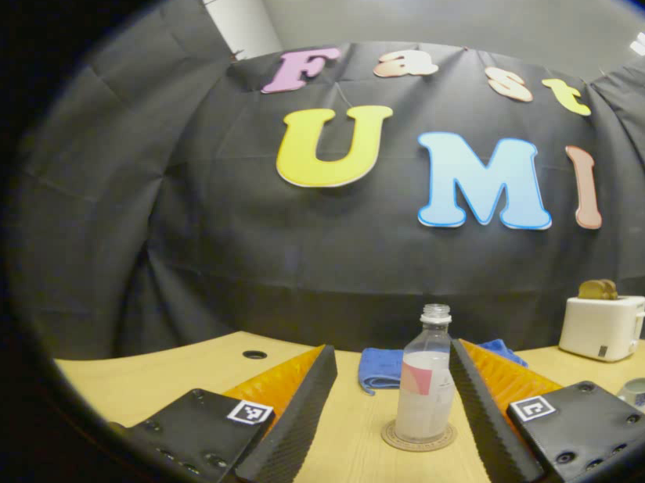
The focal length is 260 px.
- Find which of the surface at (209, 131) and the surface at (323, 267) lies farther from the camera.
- The surface at (209, 131).
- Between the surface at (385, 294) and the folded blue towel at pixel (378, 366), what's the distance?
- Roughly 8.0 inches.
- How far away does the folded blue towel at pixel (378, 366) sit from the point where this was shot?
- Roughly 16.8 inches.
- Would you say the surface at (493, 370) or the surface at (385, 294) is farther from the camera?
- The surface at (385, 294).
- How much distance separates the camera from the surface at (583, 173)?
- Roughly 17.3 inches.
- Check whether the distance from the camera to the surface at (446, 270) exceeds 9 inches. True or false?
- True.
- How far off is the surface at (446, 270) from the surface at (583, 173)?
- Roughly 24.9 inches.
